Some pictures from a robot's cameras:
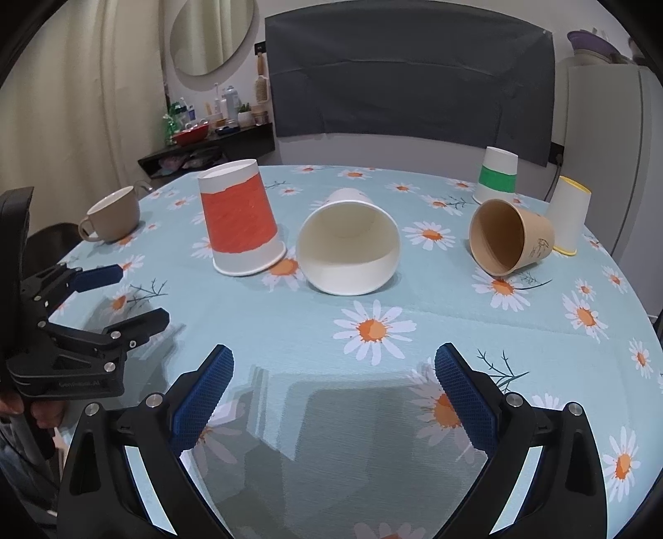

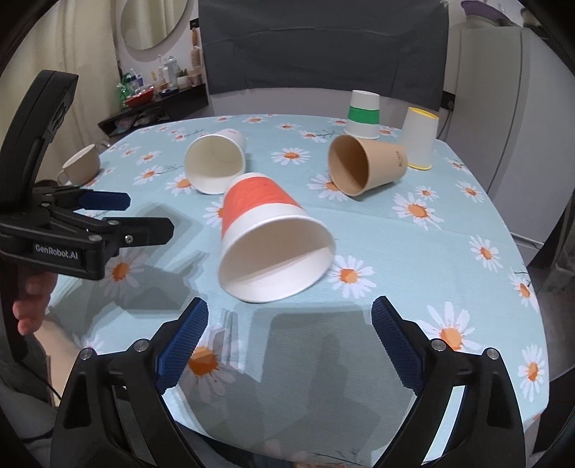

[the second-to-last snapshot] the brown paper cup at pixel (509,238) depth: 23 centimeters
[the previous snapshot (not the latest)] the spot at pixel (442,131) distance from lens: 76 centimeters
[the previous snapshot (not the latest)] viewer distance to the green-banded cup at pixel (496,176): 30 centimeters
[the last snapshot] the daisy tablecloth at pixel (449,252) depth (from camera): 18 centimeters
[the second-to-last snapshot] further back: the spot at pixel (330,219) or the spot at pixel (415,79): the spot at pixel (415,79)
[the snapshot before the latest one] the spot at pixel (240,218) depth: 19 centimeters
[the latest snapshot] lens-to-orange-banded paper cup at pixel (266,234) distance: 12 centimeters
